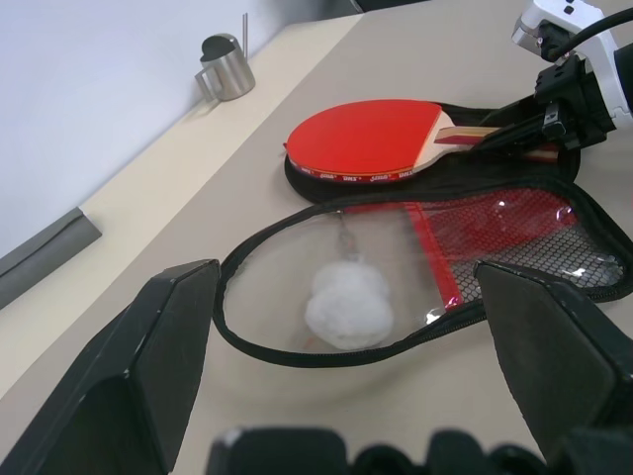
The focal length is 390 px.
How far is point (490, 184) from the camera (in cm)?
29.8
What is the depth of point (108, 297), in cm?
38.6
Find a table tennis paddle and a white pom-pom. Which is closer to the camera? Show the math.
Table tennis paddle: at (381, 141), depth: about 37.4 cm
White pom-pom: at (350, 316), depth: about 23.6 cm
Compare the depths: 23.6 < 37.4
Closer: white pom-pom
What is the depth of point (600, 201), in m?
0.275
